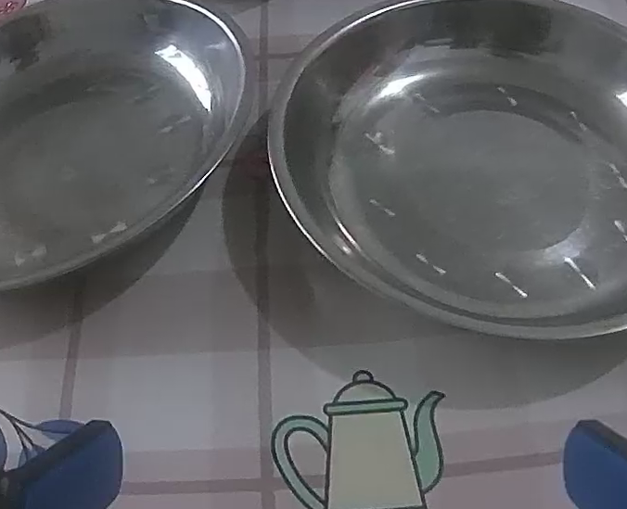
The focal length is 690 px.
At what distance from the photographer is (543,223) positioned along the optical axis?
0.277 m

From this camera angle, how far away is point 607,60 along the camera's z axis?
30.5cm

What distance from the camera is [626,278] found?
254 mm

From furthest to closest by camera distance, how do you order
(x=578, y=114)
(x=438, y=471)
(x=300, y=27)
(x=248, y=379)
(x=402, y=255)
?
(x=300, y=27) > (x=578, y=114) > (x=402, y=255) > (x=248, y=379) > (x=438, y=471)

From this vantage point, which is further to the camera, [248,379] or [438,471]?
[248,379]

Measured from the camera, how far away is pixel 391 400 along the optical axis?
237mm

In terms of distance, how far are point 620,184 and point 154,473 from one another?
0.226 m

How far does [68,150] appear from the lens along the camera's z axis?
320 mm

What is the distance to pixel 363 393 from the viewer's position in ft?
0.787

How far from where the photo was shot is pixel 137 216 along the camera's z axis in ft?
0.960

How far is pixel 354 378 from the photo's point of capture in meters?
0.243

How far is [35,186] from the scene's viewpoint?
308mm

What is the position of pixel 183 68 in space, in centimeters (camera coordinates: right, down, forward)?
(-6.6, -9.4, 33.6)

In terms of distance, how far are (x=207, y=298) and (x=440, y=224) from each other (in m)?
0.098

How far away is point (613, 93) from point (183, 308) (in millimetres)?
221

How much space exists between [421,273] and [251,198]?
0.081m

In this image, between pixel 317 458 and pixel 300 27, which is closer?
pixel 317 458

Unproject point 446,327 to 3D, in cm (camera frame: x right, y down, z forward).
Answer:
(4.9, 2.7, 25.3)

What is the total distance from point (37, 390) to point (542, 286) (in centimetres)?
19.9

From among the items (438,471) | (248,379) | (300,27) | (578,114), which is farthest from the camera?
(300,27)

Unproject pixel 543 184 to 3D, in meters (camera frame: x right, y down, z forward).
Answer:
(0.100, -0.031, 0.289)

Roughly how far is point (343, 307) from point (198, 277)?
59 mm

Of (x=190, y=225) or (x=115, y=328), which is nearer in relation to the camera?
(x=115, y=328)
